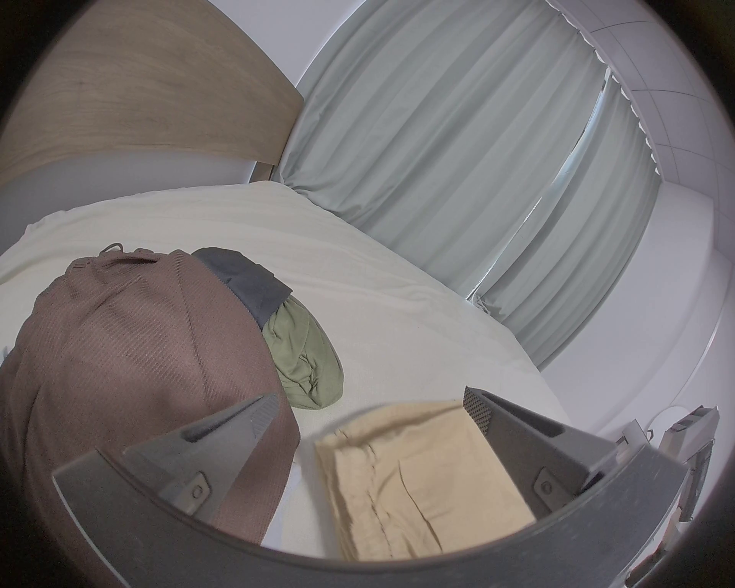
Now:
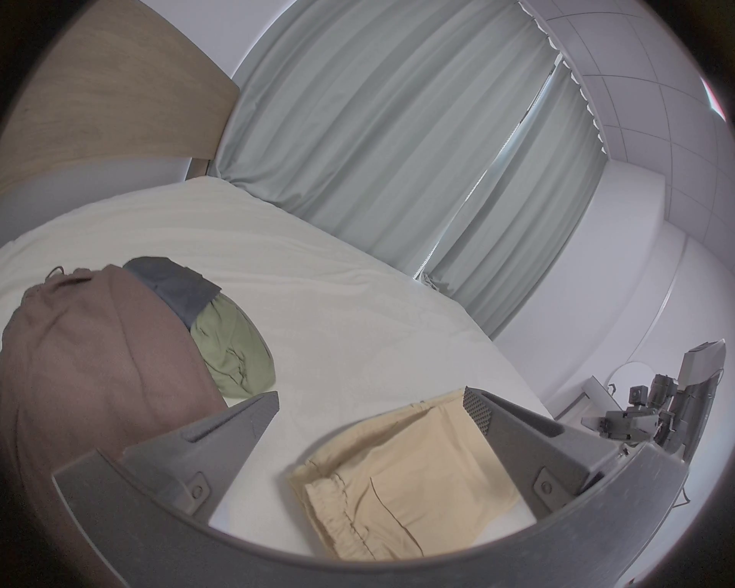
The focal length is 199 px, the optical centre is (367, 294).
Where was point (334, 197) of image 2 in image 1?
[393, 211]
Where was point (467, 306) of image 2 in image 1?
[517, 333]
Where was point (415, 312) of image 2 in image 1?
[470, 335]
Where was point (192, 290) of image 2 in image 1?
[265, 289]
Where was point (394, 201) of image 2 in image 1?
[453, 219]
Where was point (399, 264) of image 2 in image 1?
[452, 284]
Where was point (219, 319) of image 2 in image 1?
[292, 322]
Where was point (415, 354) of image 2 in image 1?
[471, 379]
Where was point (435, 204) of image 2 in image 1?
[493, 224]
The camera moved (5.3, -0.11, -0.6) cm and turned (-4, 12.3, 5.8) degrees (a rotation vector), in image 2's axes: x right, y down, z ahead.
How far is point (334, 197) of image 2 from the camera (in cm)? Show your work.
Same point in image 1: (393, 211)
Lens distortion: small
Without the rotation = (393, 211) rotated by (4, -12.3, -5.8) degrees = (341, 194)
Shift in x = 341 − 334 = 7 px, too small to triangulate
Estimated depth ≈ 102.3 cm
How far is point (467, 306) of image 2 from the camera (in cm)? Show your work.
Same point in image 1: (517, 333)
Lens distortion: too large to triangulate
Estimated depth ≈ 169.3 cm
